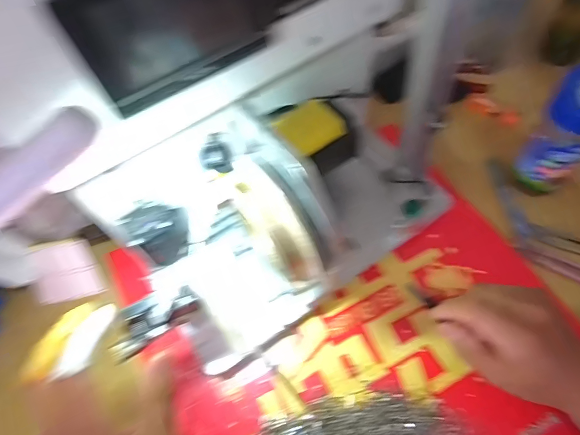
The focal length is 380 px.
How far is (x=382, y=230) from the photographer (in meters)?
0.460

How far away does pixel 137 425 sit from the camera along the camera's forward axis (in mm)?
248

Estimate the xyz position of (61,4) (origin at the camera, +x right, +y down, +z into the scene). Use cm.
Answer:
(-12.4, -11.6, 23.6)

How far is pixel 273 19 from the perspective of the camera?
322mm

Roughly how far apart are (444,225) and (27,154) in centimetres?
41.3

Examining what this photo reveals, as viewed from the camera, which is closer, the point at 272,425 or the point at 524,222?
the point at 272,425

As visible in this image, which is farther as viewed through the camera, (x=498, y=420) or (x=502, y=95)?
(x=502, y=95)

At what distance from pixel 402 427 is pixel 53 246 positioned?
431 mm

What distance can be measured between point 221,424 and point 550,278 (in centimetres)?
39.9

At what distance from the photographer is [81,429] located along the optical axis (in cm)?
22.6

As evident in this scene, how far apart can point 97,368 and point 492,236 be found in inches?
16.99

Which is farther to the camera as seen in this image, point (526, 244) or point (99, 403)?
point (526, 244)

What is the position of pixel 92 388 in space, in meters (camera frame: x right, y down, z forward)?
(-0.122, 0.108, 0.241)

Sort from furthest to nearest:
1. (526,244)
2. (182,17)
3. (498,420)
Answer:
(526,244) > (498,420) > (182,17)

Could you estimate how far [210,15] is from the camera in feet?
0.960

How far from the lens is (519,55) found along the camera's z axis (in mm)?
626

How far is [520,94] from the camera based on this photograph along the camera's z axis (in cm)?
56.5

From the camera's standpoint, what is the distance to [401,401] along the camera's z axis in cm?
36.6

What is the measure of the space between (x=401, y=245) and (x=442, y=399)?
17.8 centimetres

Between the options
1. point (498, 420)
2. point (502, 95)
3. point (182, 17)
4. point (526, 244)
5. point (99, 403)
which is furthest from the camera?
point (502, 95)

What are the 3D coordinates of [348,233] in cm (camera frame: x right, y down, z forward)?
(7.2, 2.1, 45.9)

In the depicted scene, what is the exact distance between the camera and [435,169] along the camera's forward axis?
0.519 metres
